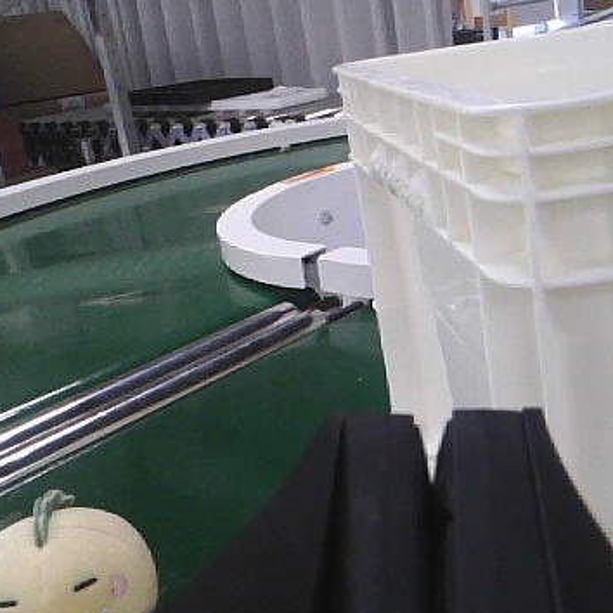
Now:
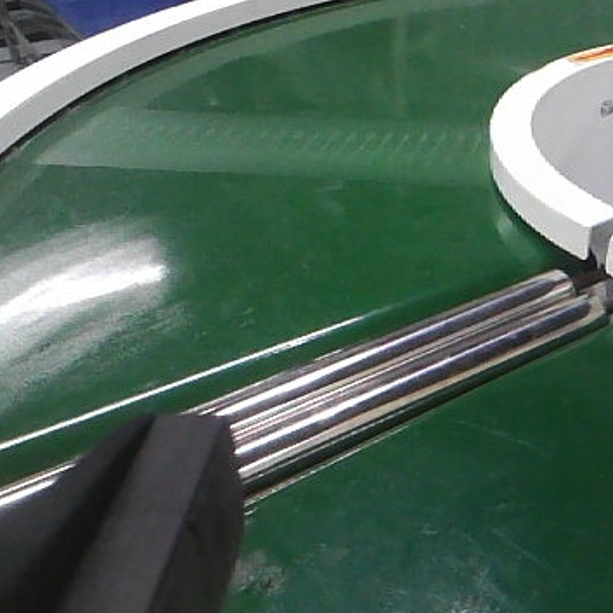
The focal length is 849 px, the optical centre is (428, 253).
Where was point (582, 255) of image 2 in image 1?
[301, 285]
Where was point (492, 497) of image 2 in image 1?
[232, 431]
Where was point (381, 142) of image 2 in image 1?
[122, 267]
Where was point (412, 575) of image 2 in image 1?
[162, 488]
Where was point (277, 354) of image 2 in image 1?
[27, 404]
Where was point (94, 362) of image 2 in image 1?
out of view
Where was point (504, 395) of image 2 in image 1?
[240, 377]
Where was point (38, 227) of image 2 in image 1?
out of view
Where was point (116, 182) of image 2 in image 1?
out of view
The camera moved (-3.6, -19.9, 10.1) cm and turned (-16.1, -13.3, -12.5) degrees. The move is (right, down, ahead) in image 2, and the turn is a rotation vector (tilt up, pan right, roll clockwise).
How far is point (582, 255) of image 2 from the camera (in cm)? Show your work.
Same point in image 1: (301, 285)
Lens distortion: small
With the camera's turn undone = (301, 285) rotated by (16.1, 13.3, 12.5) degrees = (521, 36)
Parallax in y = 36 - 255 = -219 px
Pixels from centre = 36 - 253 = -217 px
Depth = (focal length × move down - pixels from centre × move ahead) / parallax = (849 × (-19.9) - (-217) × 10.1) / (-219) = (-16895.1 - (-2191.7)) / (-219) = -14703.4 / (-219) = 67.1 cm
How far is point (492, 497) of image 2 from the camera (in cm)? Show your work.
Same point in image 1: (232, 431)
Lens distortion: small
With the camera's turn undone = (232, 431) rotated by (16.1, 13.3, 12.5) degrees = (427, 166)
Parallax in y = 166 - 497 = -331 px
Pixels from centre = 166 - 253 = -87 px
Depth = (focal length × move down - pixels from centre × move ahead) / parallax = (849 × (-19.9) - (-87) × 10.1) / (-331) = (-16895.1 - (-878.7)) / (-331) = -16016.4 / (-331) = 48.4 cm
